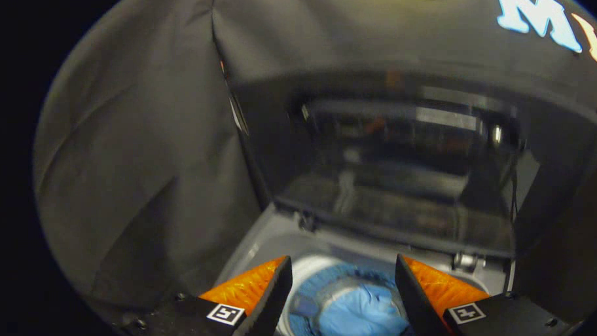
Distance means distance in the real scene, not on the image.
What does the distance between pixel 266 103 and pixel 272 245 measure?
0.474 meters

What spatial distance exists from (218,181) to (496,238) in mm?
681

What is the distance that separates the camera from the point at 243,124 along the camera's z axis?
25.86 inches

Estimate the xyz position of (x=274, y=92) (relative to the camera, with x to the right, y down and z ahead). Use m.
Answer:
(-0.081, -0.255, 0.594)

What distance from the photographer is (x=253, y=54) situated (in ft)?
1.751

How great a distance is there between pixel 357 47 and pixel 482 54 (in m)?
0.381

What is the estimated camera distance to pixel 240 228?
67.1 centimetres

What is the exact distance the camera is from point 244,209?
2.221 feet

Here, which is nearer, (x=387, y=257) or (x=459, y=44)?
(x=387, y=257)

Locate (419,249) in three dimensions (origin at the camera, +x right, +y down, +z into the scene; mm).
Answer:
(171, 139, 249)

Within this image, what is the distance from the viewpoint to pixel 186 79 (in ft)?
1.574

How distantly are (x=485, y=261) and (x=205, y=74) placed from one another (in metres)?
0.796

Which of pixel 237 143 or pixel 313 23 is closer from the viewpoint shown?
pixel 313 23

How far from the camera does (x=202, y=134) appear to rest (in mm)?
559

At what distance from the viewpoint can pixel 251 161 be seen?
0.681 meters

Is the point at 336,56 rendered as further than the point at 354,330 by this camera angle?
Yes

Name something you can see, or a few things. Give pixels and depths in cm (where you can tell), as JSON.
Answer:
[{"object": "drum", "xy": [317, 268]}, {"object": "top-loading washing machine", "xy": [251, 242], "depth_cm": 36.1}, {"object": "light blue garment", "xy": [359, 321]}]

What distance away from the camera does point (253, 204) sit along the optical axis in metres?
0.702
